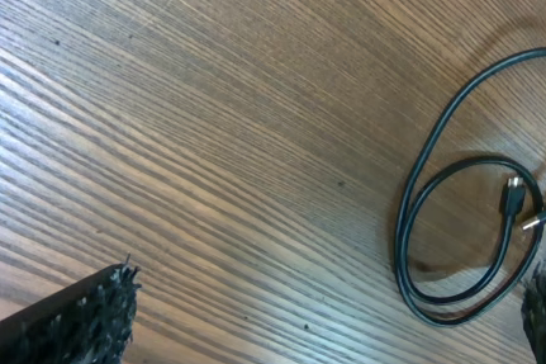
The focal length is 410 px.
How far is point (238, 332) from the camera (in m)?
0.27
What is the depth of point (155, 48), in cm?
20.2
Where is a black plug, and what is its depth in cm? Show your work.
Location: (513, 195)
Edge pixels: (510, 215), (516, 176)
Size in the image = sqrt((516 - 510)**2 + (215 - 176)**2) = 39 px
Physical size ~ 2.9 cm
Depth = focal length * physical size / size in the image = 410 * 2.9 / 39 = 30.5 cm
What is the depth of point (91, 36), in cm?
19.3
